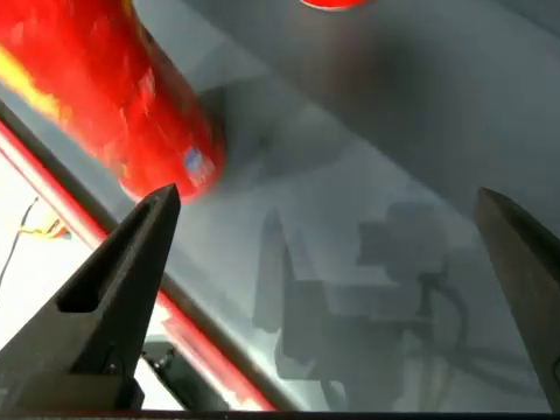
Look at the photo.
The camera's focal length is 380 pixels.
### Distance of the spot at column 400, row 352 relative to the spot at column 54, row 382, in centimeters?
I'd say 18.7 centimeters.

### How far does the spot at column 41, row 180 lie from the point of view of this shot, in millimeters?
Around 254 millimeters.

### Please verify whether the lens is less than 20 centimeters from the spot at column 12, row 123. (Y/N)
N

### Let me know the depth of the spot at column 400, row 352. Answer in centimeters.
Roughly 21.1 centimeters from the viewpoint.

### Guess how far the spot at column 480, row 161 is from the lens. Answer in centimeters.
Maybe 25.1 centimeters.

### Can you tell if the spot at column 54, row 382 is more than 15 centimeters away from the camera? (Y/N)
N

